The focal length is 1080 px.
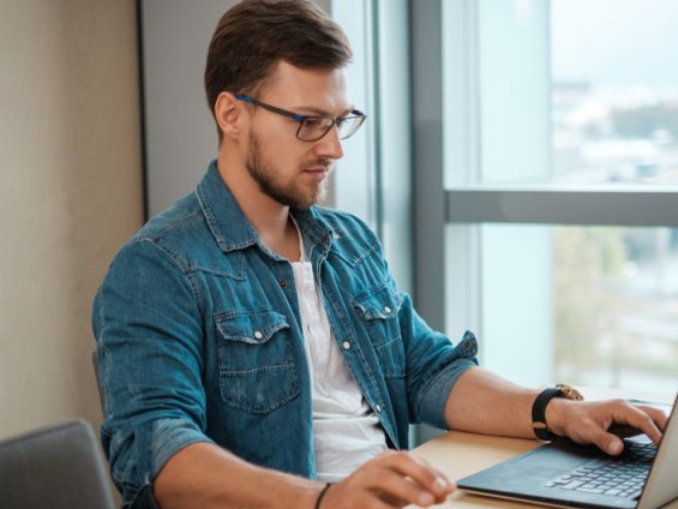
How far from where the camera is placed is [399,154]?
2.93 m

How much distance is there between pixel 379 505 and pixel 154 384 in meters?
0.43

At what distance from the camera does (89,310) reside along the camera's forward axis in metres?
2.64

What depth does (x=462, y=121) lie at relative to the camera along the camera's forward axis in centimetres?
302

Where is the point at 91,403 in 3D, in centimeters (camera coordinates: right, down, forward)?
(-61, 37, 265)

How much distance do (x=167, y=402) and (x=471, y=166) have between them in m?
1.72

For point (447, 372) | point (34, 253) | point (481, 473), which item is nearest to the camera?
point (481, 473)

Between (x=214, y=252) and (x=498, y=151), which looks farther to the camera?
(x=498, y=151)

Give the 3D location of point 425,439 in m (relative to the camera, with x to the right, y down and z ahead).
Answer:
(0.25, 0.53, 3.05)

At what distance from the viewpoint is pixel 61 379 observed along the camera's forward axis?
2.57 metres

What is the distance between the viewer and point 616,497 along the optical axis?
1.34m

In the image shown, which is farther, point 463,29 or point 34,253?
point 463,29

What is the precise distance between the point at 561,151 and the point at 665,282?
0.45 metres

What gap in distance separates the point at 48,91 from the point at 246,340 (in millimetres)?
1124

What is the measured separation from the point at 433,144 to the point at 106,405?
161cm

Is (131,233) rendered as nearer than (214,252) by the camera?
No

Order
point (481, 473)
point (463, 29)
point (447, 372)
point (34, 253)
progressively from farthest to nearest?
point (463, 29) > point (34, 253) > point (447, 372) > point (481, 473)

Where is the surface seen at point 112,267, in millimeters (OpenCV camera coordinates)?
(-349, 19, 1663)

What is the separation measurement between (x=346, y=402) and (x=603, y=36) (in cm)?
151

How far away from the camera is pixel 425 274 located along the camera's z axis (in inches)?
118

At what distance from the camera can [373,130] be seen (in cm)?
283

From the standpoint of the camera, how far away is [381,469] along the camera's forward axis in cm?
123

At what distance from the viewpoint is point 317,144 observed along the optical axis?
72.0 inches
